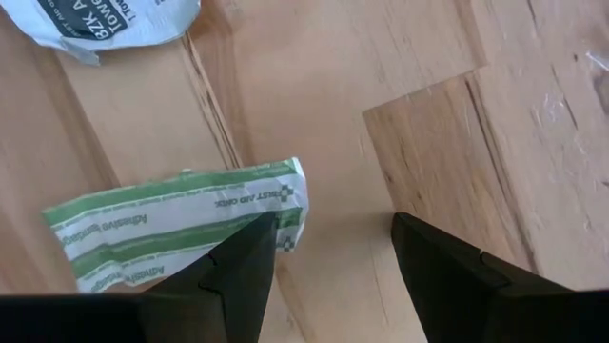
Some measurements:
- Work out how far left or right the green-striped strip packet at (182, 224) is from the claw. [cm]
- left 5.4 centimetres
